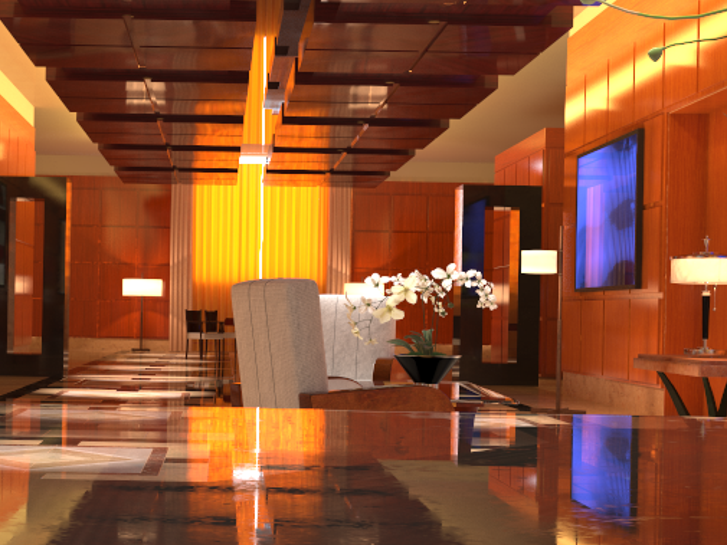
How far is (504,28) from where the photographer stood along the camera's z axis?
11008 millimetres

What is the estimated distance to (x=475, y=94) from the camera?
1422 centimetres

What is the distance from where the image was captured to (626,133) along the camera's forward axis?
12.5 meters

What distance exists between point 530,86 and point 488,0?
351 inches

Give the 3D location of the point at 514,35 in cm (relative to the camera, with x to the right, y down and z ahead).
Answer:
(128, -204, 1128)

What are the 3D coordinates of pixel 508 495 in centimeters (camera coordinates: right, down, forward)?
(8, 12, 68)

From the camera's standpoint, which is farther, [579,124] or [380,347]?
[579,124]

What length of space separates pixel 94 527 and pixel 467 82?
13.5m

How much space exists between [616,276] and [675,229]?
115cm

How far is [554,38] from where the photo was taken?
11408 mm

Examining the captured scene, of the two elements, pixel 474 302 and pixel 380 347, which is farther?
pixel 474 302

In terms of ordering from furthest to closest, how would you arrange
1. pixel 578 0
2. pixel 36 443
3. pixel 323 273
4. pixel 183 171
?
1. pixel 323 273
2. pixel 183 171
3. pixel 578 0
4. pixel 36 443

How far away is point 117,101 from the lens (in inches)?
578

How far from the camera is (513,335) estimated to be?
53.7 ft

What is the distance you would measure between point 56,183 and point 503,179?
26.2 feet

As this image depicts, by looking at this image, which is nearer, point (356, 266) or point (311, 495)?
point (311, 495)

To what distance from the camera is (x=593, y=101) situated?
1358 cm

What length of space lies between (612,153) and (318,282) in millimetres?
15144

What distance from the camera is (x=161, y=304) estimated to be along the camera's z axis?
89.0 feet

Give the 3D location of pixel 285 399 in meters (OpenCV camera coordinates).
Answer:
(-0.27, 0.44, 4.43)

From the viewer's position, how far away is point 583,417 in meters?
1.23

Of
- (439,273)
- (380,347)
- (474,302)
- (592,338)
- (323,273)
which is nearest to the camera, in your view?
(439,273)

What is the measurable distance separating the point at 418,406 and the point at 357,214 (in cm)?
2329
